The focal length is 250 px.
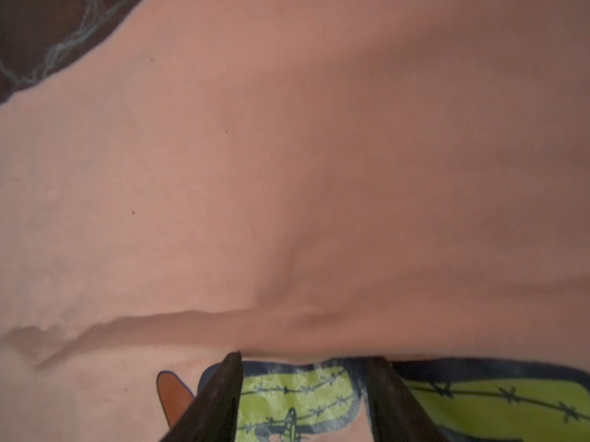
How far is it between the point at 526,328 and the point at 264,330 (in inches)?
3.64

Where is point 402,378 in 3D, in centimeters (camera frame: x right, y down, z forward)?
(4.0, 5.4, 9.0)

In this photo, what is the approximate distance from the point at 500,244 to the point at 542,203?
0.02 m

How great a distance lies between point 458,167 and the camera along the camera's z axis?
81 mm

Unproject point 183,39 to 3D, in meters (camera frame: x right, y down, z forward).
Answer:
(-0.046, -0.070, 0.105)

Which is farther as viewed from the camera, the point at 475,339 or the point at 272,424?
the point at 272,424

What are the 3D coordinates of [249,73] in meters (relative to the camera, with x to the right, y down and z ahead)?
(-0.018, -0.054, 0.098)

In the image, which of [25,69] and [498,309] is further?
[25,69]

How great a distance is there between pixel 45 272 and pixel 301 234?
0.484 feet

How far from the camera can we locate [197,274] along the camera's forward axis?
0.11 m

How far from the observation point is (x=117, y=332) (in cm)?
12.9

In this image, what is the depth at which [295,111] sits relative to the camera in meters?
0.09

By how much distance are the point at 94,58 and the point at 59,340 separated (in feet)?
0.46

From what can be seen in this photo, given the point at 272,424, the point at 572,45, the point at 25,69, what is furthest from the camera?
the point at 25,69

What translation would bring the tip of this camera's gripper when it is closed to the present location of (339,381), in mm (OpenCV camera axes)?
(16, 8, 4)

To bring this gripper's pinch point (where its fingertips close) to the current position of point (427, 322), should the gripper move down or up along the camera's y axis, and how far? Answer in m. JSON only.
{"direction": "up", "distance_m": 0.017}

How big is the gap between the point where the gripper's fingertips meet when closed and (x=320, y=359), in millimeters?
10

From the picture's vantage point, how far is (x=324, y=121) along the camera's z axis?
0.09 metres

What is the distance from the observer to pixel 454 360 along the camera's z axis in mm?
85

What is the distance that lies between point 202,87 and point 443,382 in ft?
0.46

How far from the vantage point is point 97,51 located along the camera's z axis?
11.8 centimetres

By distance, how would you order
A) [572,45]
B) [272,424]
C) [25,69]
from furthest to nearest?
[25,69], [272,424], [572,45]

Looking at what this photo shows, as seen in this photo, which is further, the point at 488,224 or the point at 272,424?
the point at 272,424

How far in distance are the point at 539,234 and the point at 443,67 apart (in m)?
0.06

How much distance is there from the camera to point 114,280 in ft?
0.41

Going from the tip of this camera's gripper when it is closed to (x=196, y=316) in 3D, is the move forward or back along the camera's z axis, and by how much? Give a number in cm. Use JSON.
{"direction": "forward", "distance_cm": 2.1}

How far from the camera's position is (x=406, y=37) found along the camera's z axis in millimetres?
82
